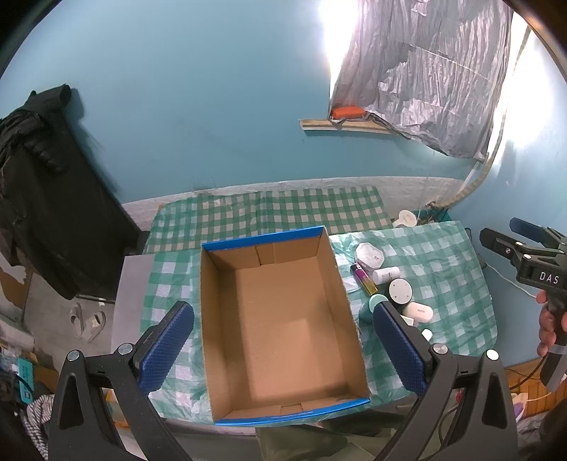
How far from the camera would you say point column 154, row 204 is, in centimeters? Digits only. 104.6
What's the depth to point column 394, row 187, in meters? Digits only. 1.080
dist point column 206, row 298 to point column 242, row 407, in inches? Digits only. 8.7
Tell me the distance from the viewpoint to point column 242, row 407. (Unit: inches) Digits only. 12.2
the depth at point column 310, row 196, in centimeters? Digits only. 102.2
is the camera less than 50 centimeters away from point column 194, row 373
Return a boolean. true
